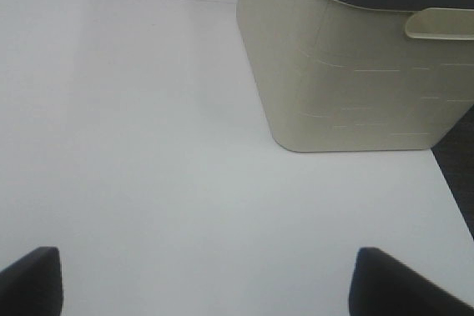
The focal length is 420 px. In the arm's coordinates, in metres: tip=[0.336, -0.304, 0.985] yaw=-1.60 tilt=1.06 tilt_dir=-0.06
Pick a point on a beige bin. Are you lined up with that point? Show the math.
Beige bin: pixel (349, 76)
Where the gripper would land if lowered straight down: below the picture
Gap right in the picture: about 0.143 m
Gap up in the picture: about 0.258 m
Picture right, in the arm's axes = (cos(yaw), sin(yaw)) = (cos(-1.60), sin(-1.60)) = (-0.029, -1.000)
Picture up, in the arm's axes = (-sin(yaw), cos(yaw)) = (1.000, -0.029)
Move = gap right * picture right + gap up * picture up = 0.143 * (-0.029, -1.000) + 0.258 * (1.000, -0.029) = (0.254, -0.150) m
Goal = tip + move = (0.336, -0.304) + (0.254, -0.150) = (0.590, -0.454) m
Distance to move = sqrt(0.254^2 + (-0.150)^2) = 0.295 m
Lined up (within 0.02 m)? 0.295 >= 0.02, so no
